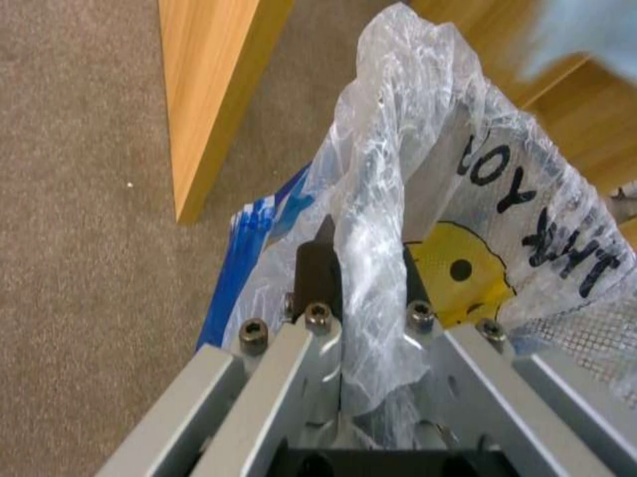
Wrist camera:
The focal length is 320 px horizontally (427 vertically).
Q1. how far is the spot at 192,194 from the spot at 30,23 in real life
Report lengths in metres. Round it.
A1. 0.28 m

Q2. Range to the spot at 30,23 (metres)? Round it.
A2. 0.43 m

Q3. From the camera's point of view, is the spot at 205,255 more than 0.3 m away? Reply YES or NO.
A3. YES

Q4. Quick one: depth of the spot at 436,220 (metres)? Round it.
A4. 0.21 m

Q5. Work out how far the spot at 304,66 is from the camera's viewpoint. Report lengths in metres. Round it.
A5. 0.77 m

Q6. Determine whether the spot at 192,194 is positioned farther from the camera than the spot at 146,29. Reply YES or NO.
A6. NO

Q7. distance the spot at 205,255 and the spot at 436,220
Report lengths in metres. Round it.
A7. 0.36 m

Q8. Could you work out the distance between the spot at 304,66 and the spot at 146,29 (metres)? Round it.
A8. 0.36 m

